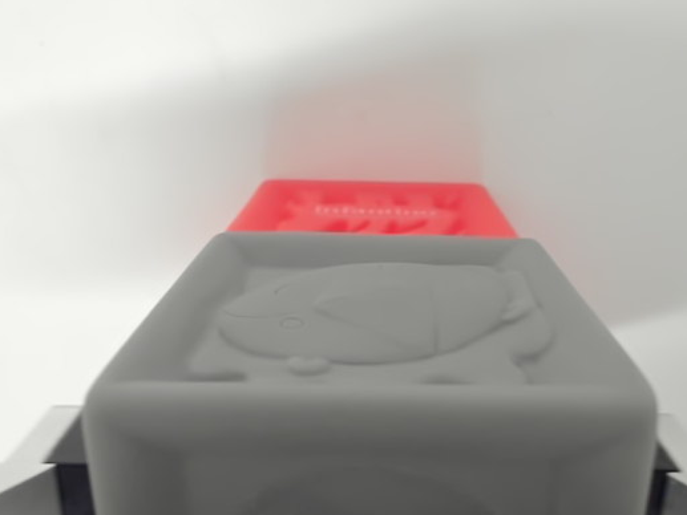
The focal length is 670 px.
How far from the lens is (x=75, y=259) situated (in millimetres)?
175

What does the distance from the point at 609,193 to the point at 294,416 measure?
0.387 ft

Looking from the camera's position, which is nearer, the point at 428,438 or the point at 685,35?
the point at 428,438

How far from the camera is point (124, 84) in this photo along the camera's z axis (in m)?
0.161

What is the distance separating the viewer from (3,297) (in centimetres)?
17.9

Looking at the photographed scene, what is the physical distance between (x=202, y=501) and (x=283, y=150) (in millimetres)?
102

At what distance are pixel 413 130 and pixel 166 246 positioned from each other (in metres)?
0.068

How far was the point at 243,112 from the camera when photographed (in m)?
0.161

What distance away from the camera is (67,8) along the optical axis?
0.513 feet

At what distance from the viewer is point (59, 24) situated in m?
0.158

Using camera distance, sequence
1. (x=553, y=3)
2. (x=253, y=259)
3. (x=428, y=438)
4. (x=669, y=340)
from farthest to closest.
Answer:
(x=669, y=340), (x=553, y=3), (x=253, y=259), (x=428, y=438)

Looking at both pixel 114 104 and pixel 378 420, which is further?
pixel 114 104

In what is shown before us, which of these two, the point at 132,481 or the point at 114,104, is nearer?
the point at 132,481

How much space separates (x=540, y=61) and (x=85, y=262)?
122 mm

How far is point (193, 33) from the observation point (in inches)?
6.15

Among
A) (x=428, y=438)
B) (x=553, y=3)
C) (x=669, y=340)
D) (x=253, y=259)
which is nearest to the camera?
(x=428, y=438)

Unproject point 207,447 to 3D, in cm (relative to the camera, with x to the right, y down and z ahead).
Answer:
(-1.4, 2.0, 7.2)

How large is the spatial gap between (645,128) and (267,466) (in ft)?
0.415

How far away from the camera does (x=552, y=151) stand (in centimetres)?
15.9

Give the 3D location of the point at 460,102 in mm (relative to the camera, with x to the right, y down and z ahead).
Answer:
(28, -36, 157)

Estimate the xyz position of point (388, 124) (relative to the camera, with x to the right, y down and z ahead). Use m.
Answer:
(0.011, -0.032, 0.160)

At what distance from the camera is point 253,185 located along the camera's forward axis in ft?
0.544
